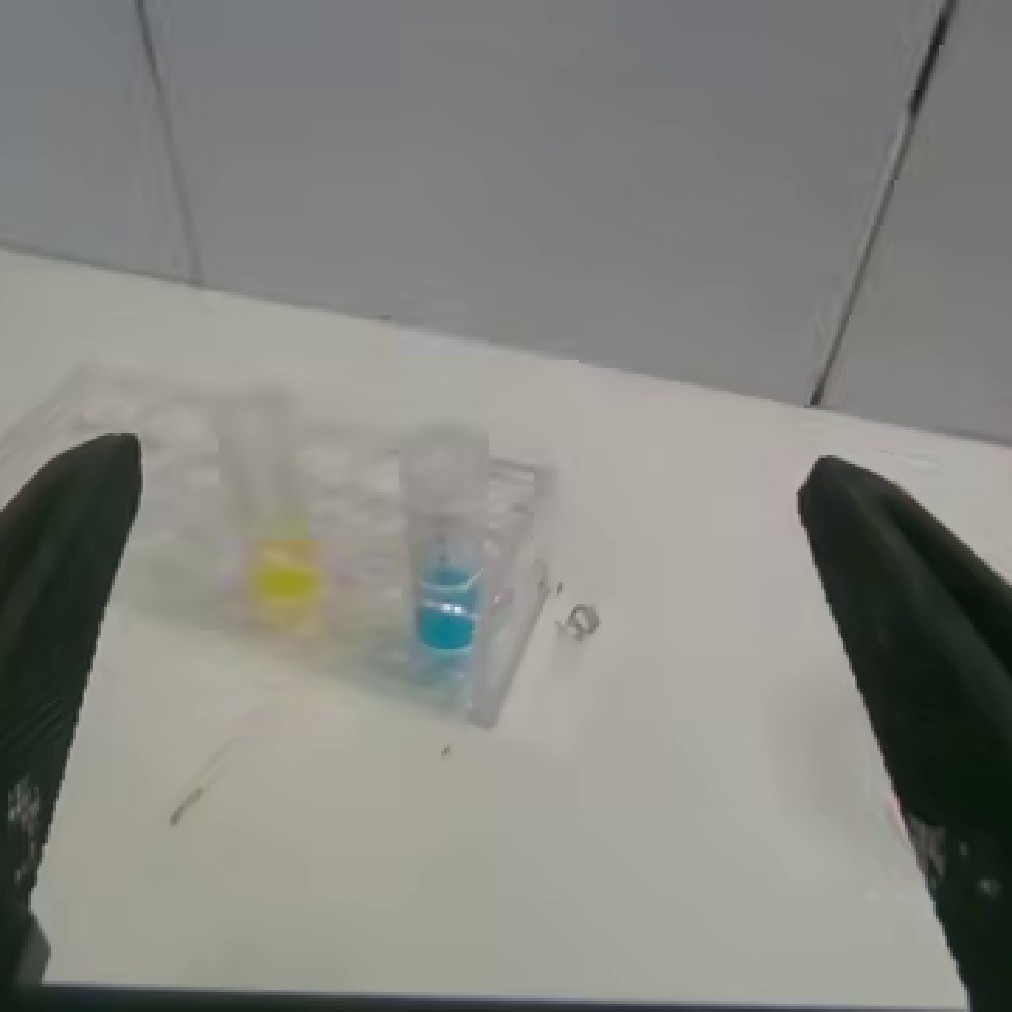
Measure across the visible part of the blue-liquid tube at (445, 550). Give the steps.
Actual size: about 2.7 cm
Endpoints: (411, 550), (482, 550)
Size in the image = 482 - 411 = 71 px
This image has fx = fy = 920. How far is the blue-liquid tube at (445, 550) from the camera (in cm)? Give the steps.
Depth = focal length * actual size / size in the image = 920 * 2.7 / 71 = 35.0 cm
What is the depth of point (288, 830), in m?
0.34
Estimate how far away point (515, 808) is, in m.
0.35
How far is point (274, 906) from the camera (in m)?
0.33
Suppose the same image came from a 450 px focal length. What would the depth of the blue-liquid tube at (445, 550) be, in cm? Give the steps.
Depth = focal length * actual size / size in the image = 450 * 2.7 / 71 = 17.1 cm
